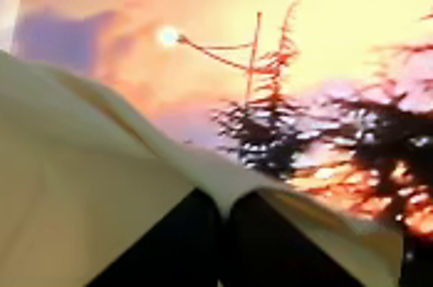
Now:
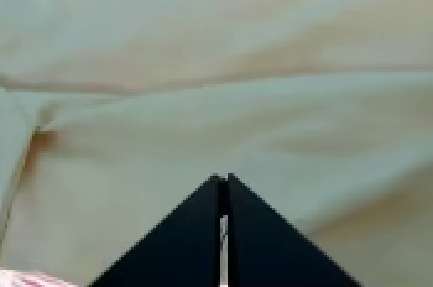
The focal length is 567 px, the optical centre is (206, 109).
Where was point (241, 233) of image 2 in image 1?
on the gripper
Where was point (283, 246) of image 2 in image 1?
on the gripper
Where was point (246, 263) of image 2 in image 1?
on the gripper
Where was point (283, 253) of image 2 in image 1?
on the gripper
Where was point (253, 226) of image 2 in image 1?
on the gripper
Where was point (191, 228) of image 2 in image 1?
on the gripper
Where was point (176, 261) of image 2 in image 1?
on the gripper
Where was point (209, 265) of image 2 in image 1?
on the gripper
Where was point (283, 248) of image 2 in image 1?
on the gripper
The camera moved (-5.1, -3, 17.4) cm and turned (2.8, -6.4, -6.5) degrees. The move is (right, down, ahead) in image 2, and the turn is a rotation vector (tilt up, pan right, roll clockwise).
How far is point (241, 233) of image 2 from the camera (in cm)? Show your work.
In image 1: it moves with the camera, so can't triangulate
Depth by eye ≈ 12.6 cm
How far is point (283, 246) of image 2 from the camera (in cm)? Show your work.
In image 1: it moves with the camera, so can't triangulate
Depth by eye ≈ 11.8 cm
